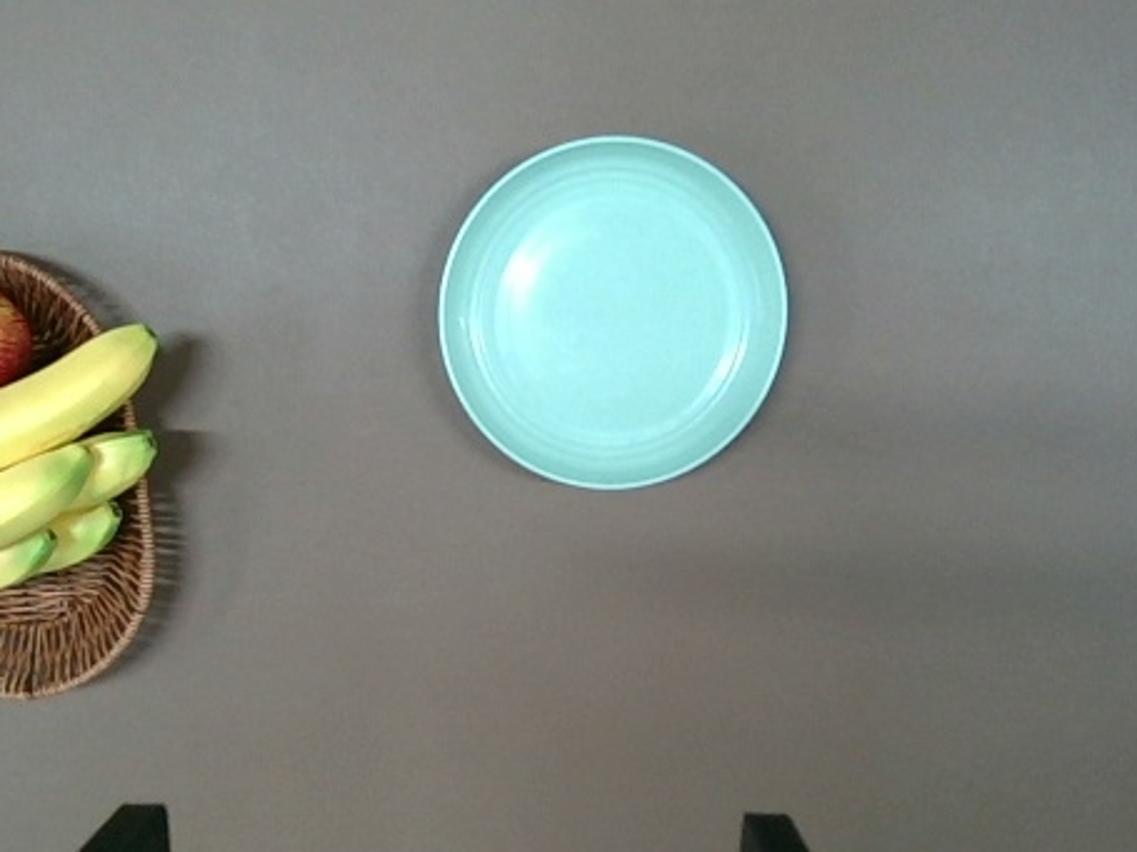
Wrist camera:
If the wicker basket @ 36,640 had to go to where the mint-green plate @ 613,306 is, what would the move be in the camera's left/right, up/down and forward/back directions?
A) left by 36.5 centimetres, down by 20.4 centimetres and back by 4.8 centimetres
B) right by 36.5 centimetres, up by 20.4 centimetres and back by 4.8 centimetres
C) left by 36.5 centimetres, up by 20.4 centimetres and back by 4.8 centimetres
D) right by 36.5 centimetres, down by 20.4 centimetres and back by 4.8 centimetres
B
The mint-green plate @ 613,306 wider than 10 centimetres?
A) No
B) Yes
B
